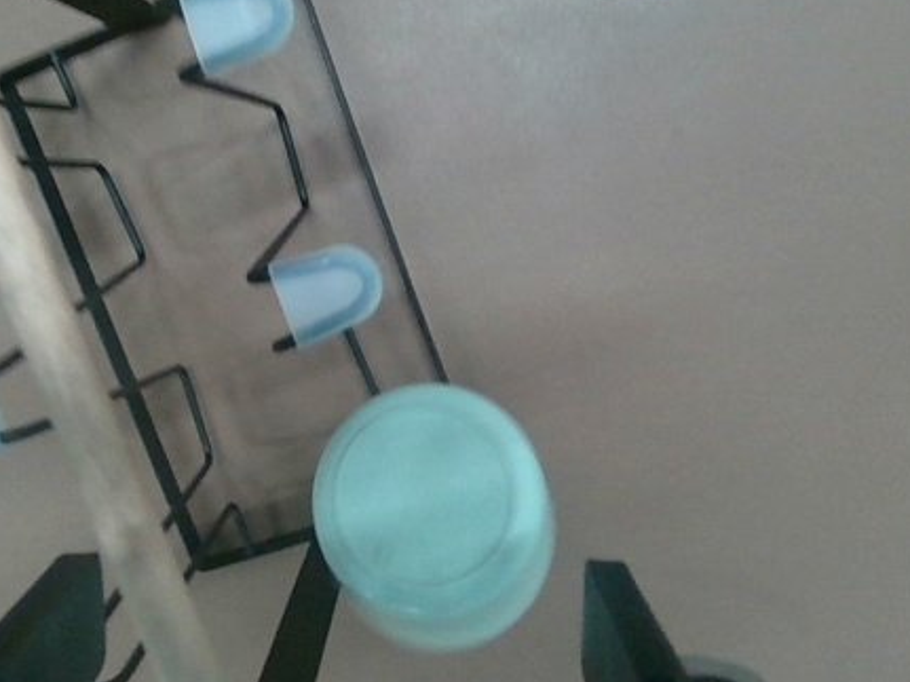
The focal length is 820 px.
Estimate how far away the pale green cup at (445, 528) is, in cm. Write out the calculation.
Physical size ≈ 7.3 cm
Edges: (363, 405), (510, 625)
Size in pixels = √((510 − 363)² + (625 − 405)²) = 265 px
Depth = focal length × physical size / size in pixels = 820 × 7.3 / 265 = 22.6 cm
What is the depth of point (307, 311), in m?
0.191
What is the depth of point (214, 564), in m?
0.362
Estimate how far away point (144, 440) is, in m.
0.349
